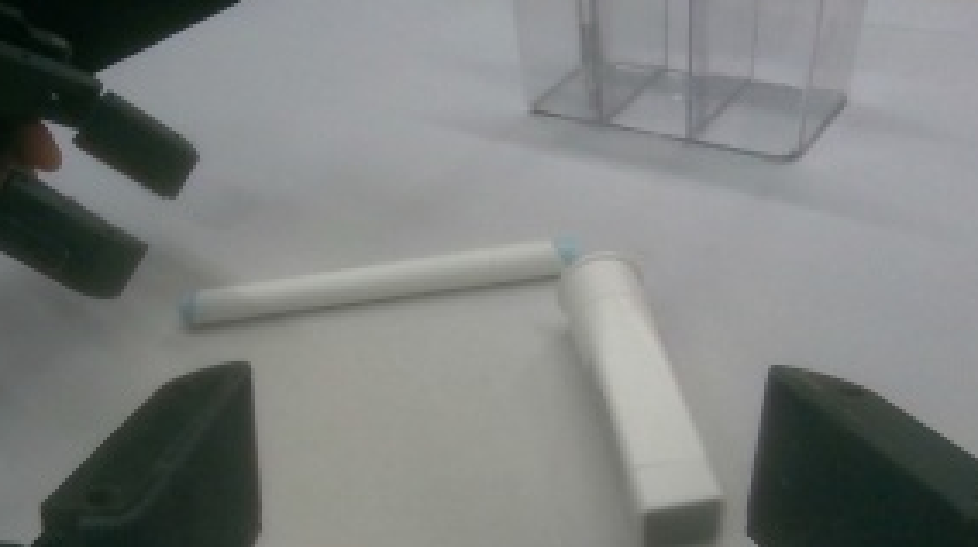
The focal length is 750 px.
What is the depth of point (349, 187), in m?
0.337
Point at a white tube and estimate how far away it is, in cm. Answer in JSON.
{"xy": [600, 297], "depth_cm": 21.6}
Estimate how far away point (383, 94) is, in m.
0.402
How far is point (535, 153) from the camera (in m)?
0.329
